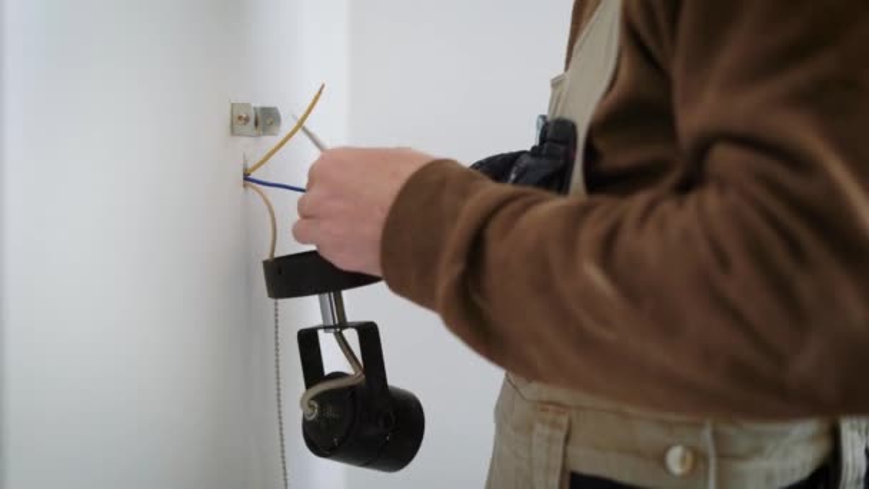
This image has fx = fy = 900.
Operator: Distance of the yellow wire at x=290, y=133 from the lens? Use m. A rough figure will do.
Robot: about 0.74 metres
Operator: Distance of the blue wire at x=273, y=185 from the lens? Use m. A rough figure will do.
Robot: about 0.75 metres
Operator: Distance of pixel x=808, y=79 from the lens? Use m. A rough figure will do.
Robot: about 0.39 metres
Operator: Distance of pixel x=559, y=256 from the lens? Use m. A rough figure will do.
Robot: about 0.43 metres
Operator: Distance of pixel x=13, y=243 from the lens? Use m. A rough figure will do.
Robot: about 0.54 metres
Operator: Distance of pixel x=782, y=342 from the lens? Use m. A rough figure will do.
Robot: about 0.40 metres
